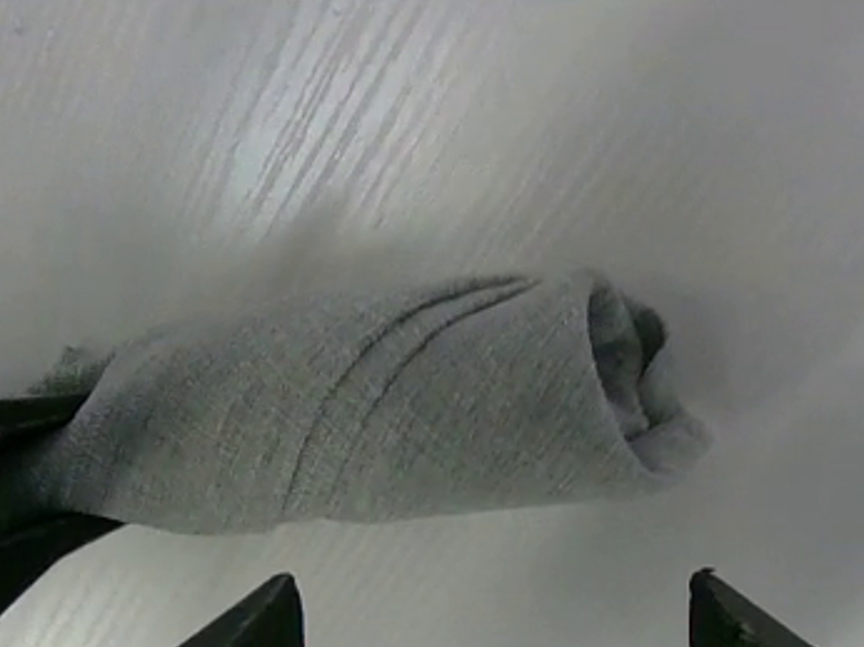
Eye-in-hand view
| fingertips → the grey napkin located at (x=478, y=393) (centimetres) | 4.1 |
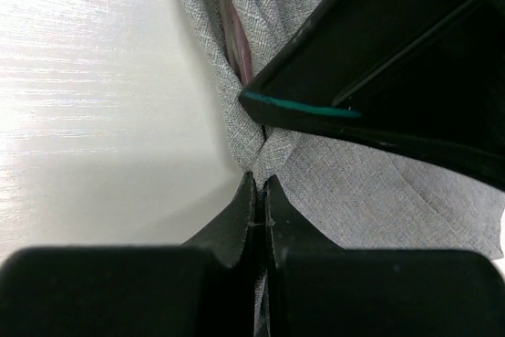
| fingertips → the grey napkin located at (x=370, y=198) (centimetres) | 7.5 |
